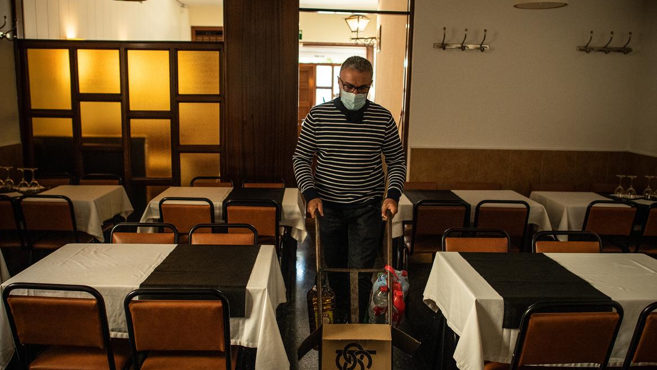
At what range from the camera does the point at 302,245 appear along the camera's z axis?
18.2 feet

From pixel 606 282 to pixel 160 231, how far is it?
2.92m

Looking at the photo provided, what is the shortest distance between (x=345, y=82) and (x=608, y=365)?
1741mm

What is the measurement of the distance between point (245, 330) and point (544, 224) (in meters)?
2.86

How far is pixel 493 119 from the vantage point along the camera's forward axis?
5836 mm

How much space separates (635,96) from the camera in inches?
232

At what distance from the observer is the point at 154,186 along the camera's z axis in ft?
19.8

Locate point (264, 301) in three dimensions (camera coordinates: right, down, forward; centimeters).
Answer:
(-26, 48, 218)

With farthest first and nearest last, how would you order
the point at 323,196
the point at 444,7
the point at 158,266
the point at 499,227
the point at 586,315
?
the point at 444,7, the point at 499,227, the point at 323,196, the point at 158,266, the point at 586,315

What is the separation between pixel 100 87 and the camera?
19.1ft

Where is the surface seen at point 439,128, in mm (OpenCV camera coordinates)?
(1218, -620, 5815)

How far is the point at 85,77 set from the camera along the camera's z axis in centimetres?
580

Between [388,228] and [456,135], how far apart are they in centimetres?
373

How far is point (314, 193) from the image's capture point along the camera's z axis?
2747 mm

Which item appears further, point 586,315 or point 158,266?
point 158,266

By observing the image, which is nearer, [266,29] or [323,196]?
[323,196]

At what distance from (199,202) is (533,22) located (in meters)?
4.04

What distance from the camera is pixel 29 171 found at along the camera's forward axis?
5.84 metres

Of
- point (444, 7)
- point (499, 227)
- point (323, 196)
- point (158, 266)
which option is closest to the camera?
point (158, 266)

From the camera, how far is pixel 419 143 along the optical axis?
19.1ft

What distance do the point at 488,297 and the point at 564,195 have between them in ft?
9.78

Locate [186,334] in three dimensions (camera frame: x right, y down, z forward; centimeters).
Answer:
(-54, 57, 203)

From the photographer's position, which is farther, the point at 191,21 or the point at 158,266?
the point at 191,21
